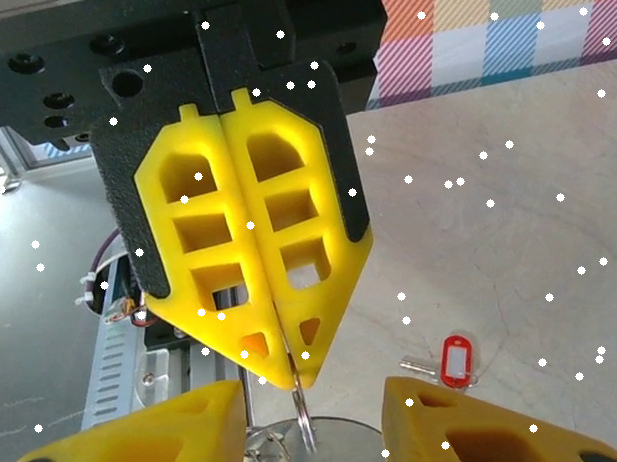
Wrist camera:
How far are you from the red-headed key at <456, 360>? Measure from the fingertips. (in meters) Roughly 0.325 meters
